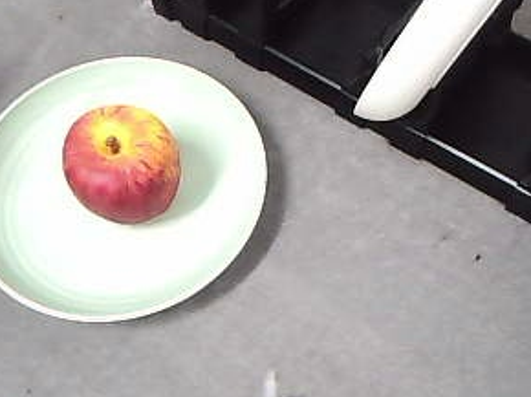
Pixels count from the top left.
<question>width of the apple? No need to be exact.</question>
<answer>That'd be about 70 millimetres.</answer>
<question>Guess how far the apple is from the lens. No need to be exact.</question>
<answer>Roughly 500 millimetres.</answer>
